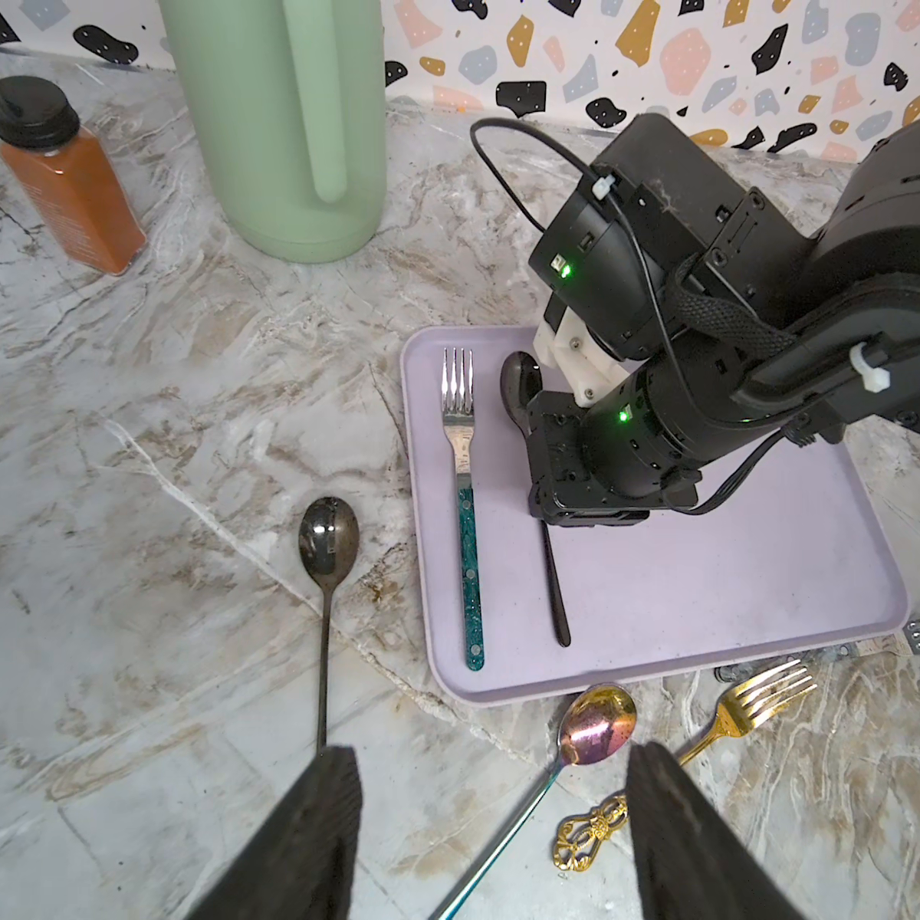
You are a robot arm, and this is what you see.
Query: Robot self-check: advance 47 centimetres in gripper direction; still short of the black spoon @ (520,381)? Reply YES or NO.
Result: NO
Query: The black spoon @ (520,381) is on the left or the right of the end effector? Answer in a sentence.
Result: To grasp the black spoon @ (520,381), the jaws have to slide right.
Query: Figure out the distance from the fingertips to the lilac tray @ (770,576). I need it in centimeters. Answer in a sentence.
Result: The distance separating the lilac tray from the fingertips is 36.5 centimetres.
Query: Along the approach direction, how far is the teal-handled fork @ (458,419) past the fingertips in centimeters? Answer in a sentence.
Result: Along the tool axis, the teal-handled fork sits beyond the tool tip by 29.9 centimetres.
Query: Tell me whether the teal-handled fork is left or right of the end effector. Answer in a sentence.
Result: The teal-handled fork lies to the gripper's left.
